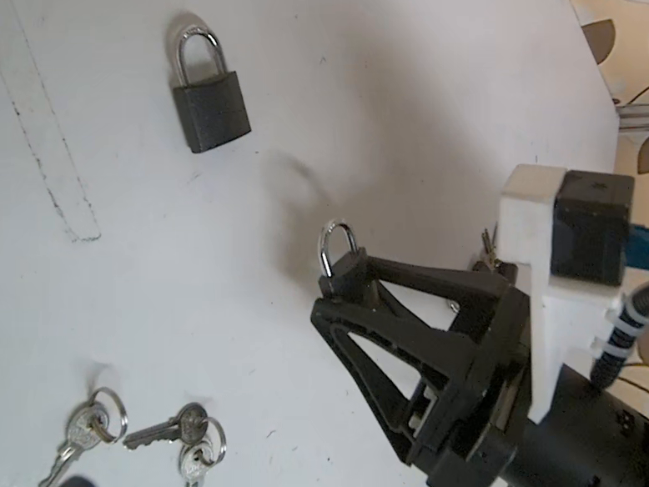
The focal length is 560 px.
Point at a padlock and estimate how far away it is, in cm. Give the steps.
Position in the image: (208, 100)
Endpoints: (172, 95), (236, 76)
Span in the image = sqrt((236 - 172)^2 + (95 - 76)^2) = 67 px
Physical span: about 3.0 cm
Distance = focal length * physical span / span in the image = 560 * 3.0 / 67 = 25.1 cm
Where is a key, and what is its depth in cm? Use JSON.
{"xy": [185, 427], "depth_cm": 25.4}
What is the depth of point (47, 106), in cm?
20.6
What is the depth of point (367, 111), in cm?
36.5
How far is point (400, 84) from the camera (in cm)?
39.6
